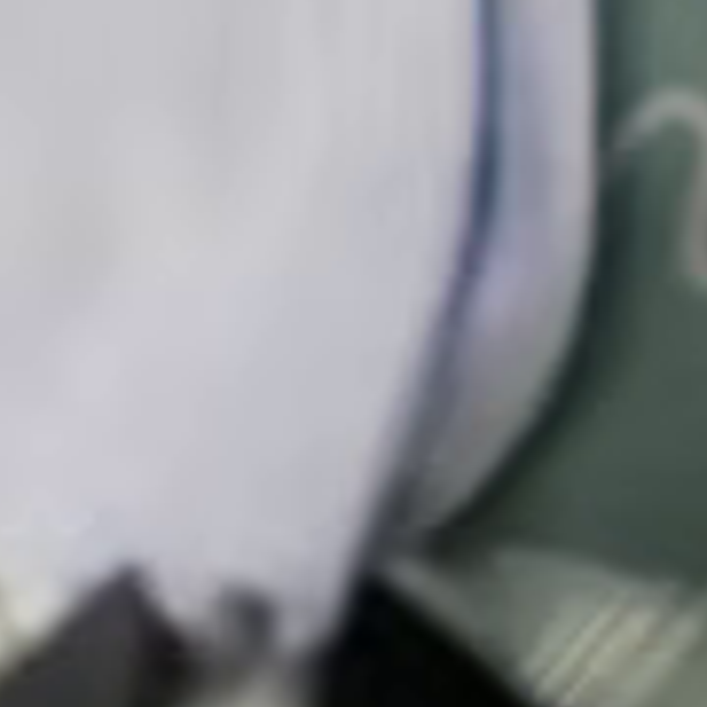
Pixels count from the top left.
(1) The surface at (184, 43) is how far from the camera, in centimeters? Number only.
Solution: 13.8
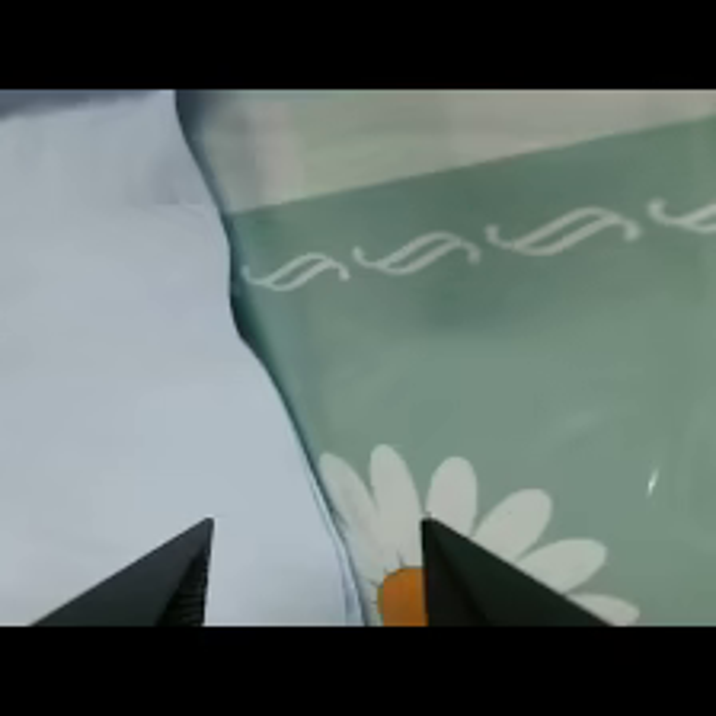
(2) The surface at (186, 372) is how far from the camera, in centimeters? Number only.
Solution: 24.3
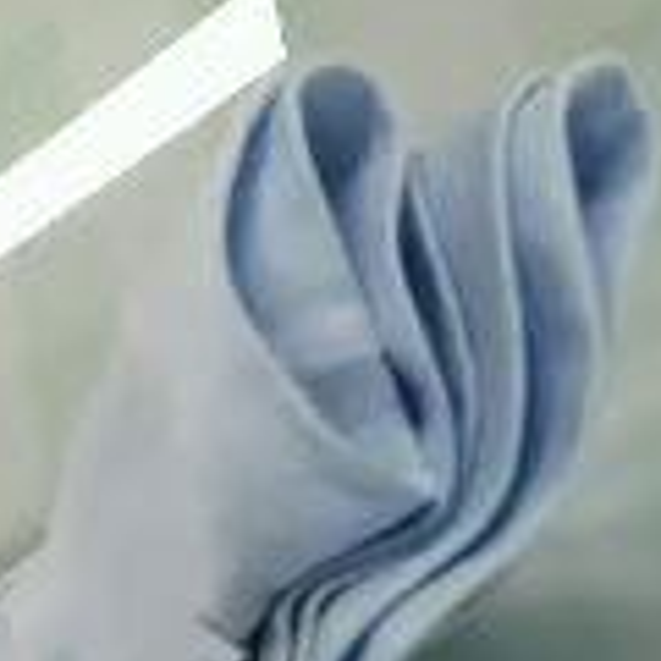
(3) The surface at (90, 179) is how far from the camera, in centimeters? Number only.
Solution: 30.1
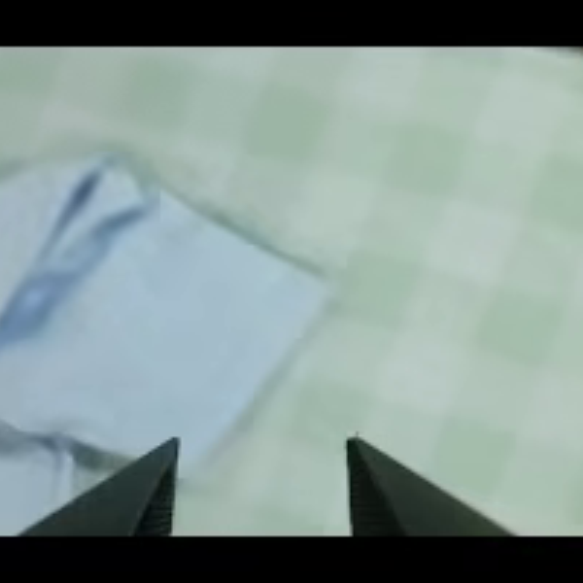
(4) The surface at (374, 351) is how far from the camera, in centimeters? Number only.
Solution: 36.7
